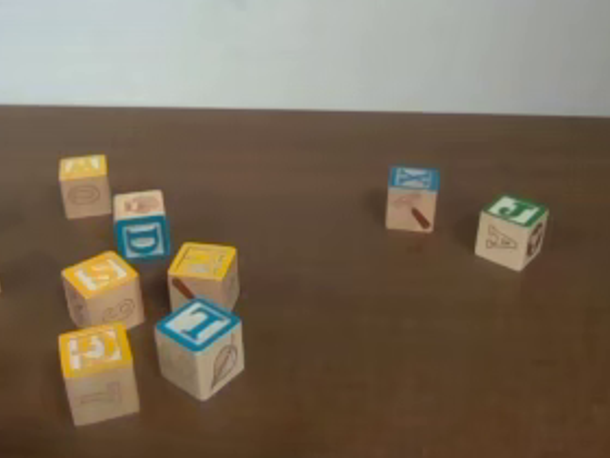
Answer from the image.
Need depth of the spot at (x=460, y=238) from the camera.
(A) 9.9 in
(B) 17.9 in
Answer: (B) 17.9 in
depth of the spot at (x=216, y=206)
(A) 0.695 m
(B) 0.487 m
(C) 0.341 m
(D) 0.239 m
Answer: (B) 0.487 m
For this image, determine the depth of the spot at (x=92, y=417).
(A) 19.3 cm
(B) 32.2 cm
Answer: (B) 32.2 cm
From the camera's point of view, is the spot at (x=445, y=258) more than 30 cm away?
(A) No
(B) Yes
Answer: (B) Yes
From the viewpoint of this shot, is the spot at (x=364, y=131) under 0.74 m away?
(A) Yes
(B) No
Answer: (A) Yes
